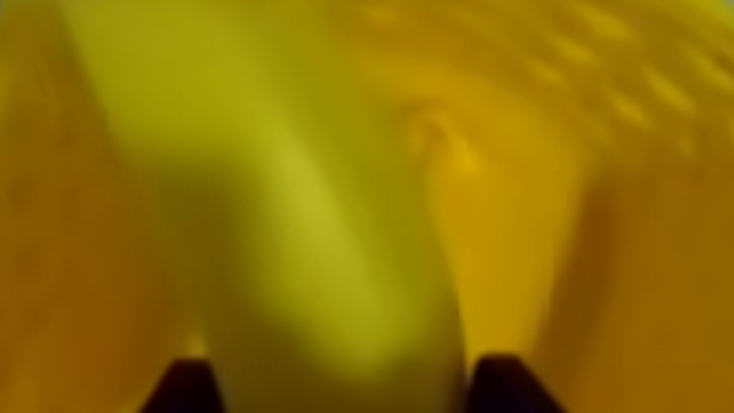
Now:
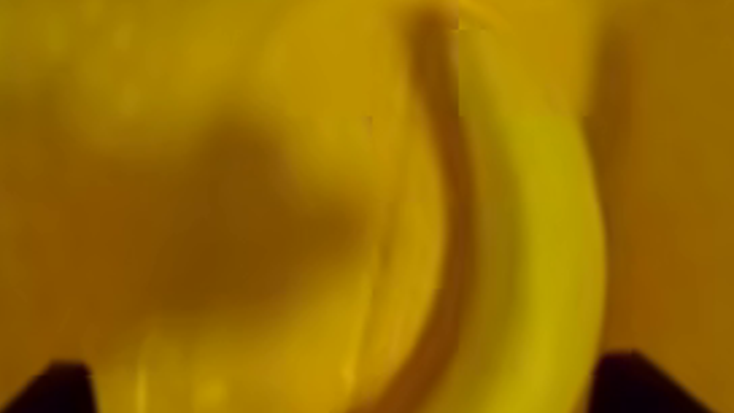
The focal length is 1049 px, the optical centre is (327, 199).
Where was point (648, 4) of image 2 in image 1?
[641, 179]
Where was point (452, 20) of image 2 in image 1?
[441, 168]
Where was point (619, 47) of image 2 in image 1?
[606, 213]
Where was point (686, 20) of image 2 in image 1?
[674, 208]
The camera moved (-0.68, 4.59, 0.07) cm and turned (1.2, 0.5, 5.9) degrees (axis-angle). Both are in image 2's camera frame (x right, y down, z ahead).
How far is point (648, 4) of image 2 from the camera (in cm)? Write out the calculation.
Match in image 1: (641, 179)
Lens distortion: too large to triangulate
Estimated depth ≈ 27.7 cm
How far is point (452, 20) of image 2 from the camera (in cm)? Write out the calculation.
Match in image 1: (441, 168)
Lens distortion: small
With the camera's turn undone = (441, 168) rotated by (-1.2, -0.5, -5.9) degrees = (429, 179)
Disparity in y = 179 - 20 = 159 px
Pixels from centre = 179 - 199 = -20 px
Depth = (focal length · move down - pixels from centre · move ahead) / disparity = (1049 · 4.59 - (-20) · 0.07) / 159 = (4814.91 - (-1.4)) / 159 = 4816.31 / 159 = 30.3 cm
